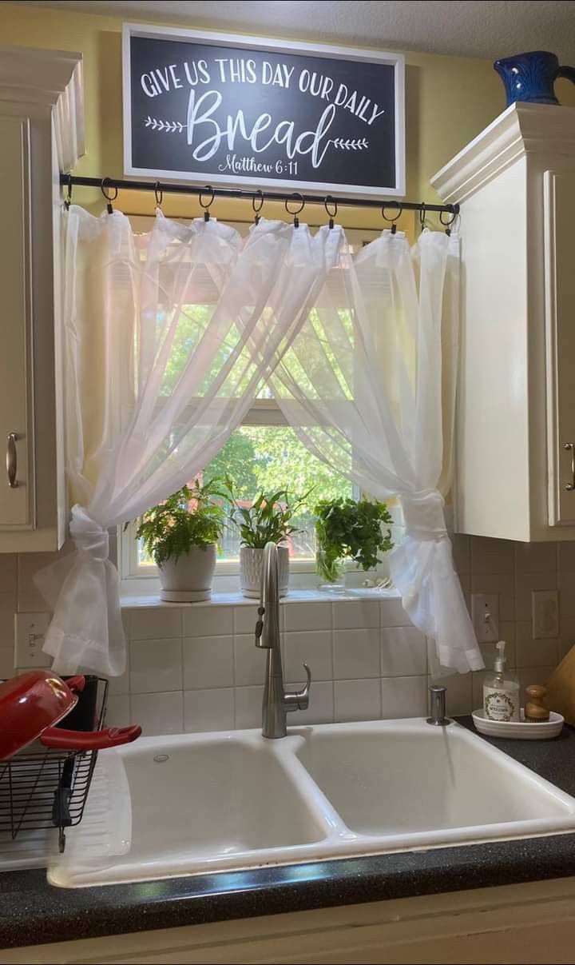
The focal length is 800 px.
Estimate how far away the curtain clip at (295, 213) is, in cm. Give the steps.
Endpoints: (304, 195), (294, 227)
Real span ≈ 8.0 cm
Apparent span = √((304 − 294)² + (227 − 195)²) = 34 px
Distance from the camera = focal length × real span ÷ apparent span = 800 × 8.0 ÷ 34 = 188.2 cm
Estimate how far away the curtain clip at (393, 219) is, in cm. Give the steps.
Endpoints: (393, 206), (393, 234)
Real span ≈ 7.0 cm
Apparent span = 234 − 206 = 28 px
Distance from the camera = focal length × real span ÷ apparent span = 800 × 7.0 ÷ 28 = 200.0 cm
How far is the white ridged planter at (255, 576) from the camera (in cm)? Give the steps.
Endpoints: (257, 548), (257, 600)
Real span ≈ 12.7 cm
Apparent span = 600 − 548 = 52 px
Distance from the camera = focal length × real span ÷ apparent span = 800 × 12.7 ÷ 52 = 195.4 cm
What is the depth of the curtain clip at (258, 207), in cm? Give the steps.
Endpoints: (258, 189), (257, 224)
Real span ≈ 8.2 cm
Apparent span = √((258 − 257)² + (224 − 189)²) = 35 px
Distance from the camera = focal length × real span ÷ apparent span = 800 × 8.2 ÷ 35 = 187.4 cm
